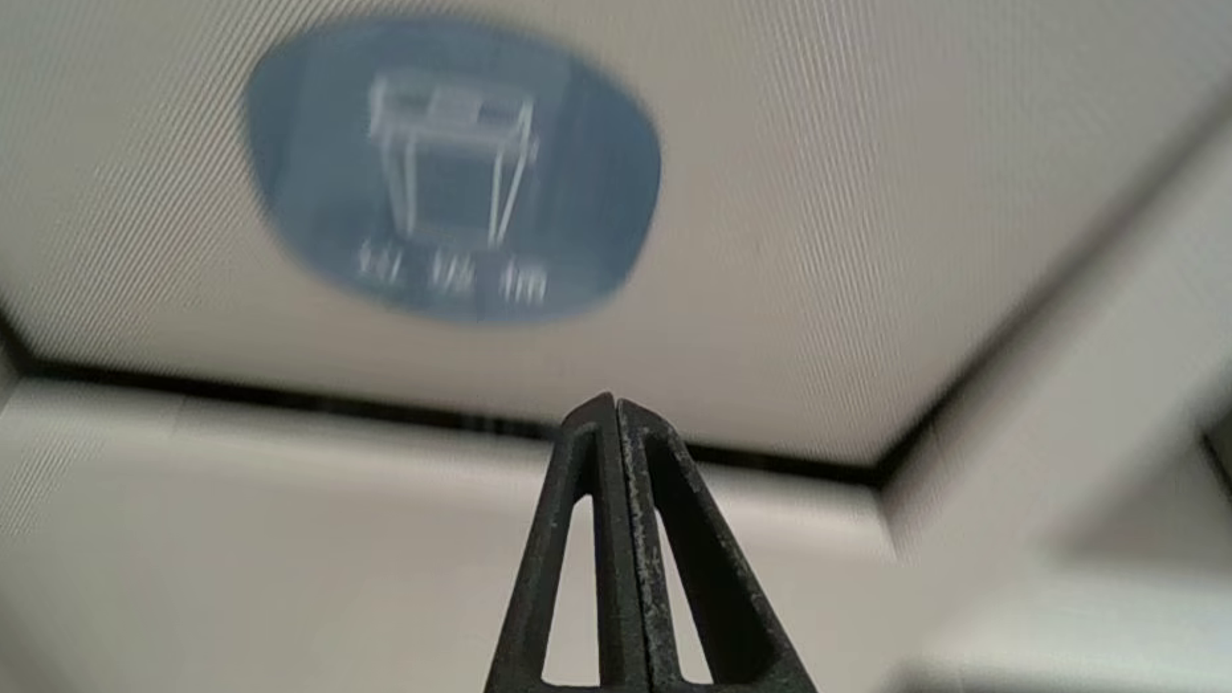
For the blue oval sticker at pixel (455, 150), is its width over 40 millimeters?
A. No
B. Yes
B

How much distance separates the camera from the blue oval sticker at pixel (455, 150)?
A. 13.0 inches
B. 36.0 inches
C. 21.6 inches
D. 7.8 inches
D

